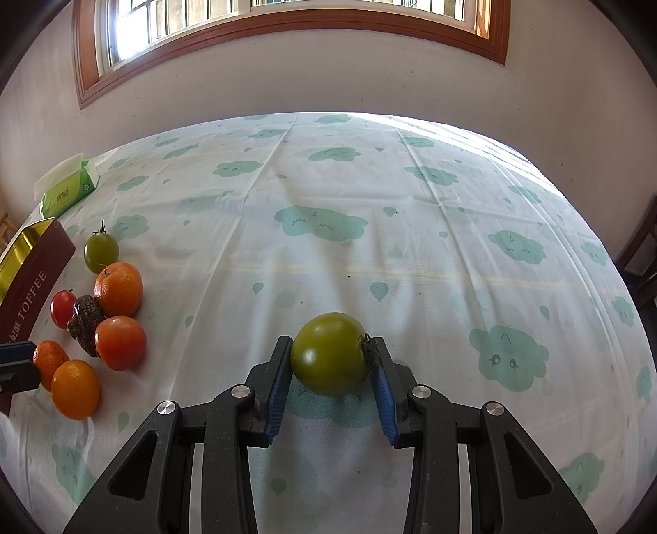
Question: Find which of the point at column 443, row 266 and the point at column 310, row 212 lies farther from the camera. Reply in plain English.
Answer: Of the point at column 443, row 266 and the point at column 310, row 212, the one sitting further away is the point at column 310, row 212.

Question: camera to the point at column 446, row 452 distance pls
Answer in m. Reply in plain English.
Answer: The point at column 446, row 452 has a depth from the camera of 0.050 meters.

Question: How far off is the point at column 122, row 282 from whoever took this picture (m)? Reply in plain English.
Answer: The depth of the point at column 122, row 282 is 0.123 meters.

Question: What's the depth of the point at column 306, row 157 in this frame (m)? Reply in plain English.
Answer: The depth of the point at column 306, row 157 is 0.279 meters.

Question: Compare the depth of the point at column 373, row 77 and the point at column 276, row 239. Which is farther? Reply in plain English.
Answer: Checking the point at column 373, row 77 against the point at column 276, row 239, the farther from the camera turns out to be the point at column 373, row 77.

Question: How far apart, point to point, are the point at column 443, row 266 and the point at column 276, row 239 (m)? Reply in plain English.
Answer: The distance of the point at column 443, row 266 from the point at column 276, row 239 is about 0.123 meters.

